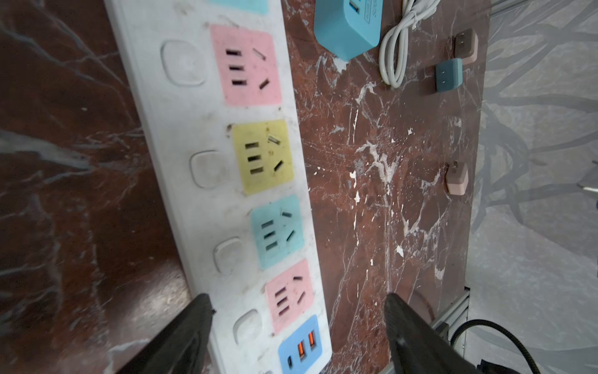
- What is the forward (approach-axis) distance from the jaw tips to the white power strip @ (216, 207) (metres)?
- 0.025 m
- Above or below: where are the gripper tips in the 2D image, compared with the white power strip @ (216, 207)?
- below
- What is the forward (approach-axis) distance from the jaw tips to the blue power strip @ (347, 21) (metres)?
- 0.124 m
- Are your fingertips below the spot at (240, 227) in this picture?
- yes
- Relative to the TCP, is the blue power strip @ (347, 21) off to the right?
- yes
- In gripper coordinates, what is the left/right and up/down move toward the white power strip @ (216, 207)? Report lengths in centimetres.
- left 3.8 cm and up 3.4 cm
